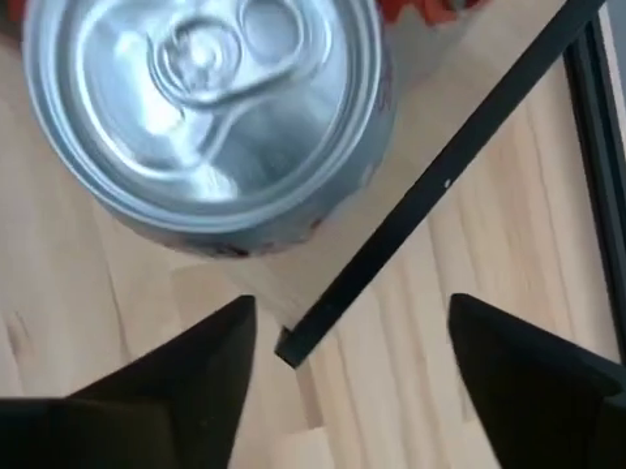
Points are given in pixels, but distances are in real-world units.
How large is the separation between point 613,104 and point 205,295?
351 millimetres

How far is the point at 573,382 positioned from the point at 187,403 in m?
0.058

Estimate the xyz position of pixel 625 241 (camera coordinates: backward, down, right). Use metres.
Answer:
(-0.331, 0.006, 0.249)

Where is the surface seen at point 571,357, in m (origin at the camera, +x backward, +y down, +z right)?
(-0.070, 0.021, 0.044)

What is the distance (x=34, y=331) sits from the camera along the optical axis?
1.115ft

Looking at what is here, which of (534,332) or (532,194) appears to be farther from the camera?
(532,194)

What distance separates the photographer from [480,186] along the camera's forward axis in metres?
0.337

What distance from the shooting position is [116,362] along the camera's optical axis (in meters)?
0.341

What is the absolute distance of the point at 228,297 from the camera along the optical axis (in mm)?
340

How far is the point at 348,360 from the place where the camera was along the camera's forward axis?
0.343 metres

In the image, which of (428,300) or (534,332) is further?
(428,300)

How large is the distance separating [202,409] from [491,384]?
2.23 inches

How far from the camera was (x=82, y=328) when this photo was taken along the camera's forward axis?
340 mm

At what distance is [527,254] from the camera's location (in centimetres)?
34.0

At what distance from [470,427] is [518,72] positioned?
295 millimetres

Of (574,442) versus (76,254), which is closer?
(574,442)

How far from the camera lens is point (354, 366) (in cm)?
34.3
